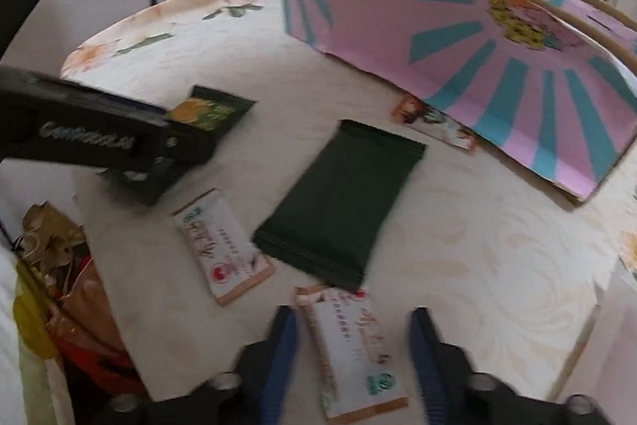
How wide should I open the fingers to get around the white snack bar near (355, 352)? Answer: 2.5 cm
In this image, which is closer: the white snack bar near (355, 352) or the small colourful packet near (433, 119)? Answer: The white snack bar
